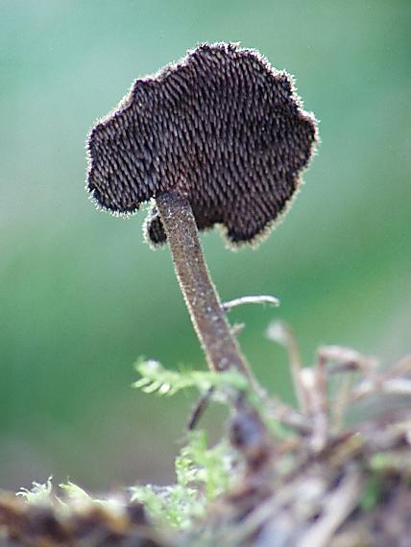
From the viewpoint of this photo, the mushroom stem at pixel 200,286 is 7 cm away.
